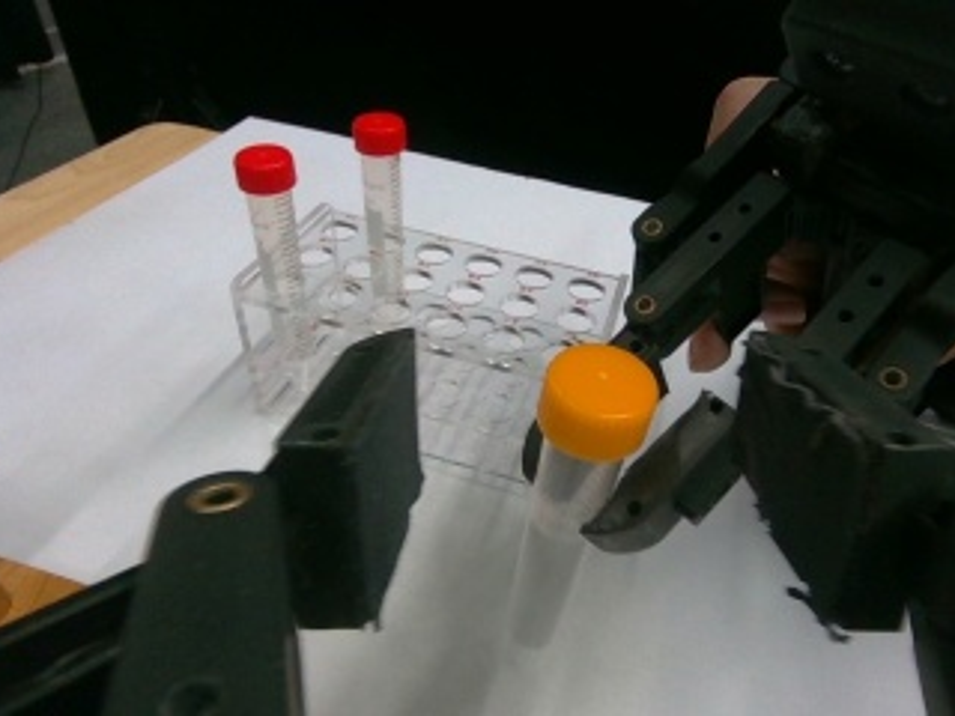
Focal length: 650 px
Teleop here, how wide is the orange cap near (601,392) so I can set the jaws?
~0.8 in.
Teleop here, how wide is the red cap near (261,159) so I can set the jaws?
~0.8 in.
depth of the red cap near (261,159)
~9.1 in.
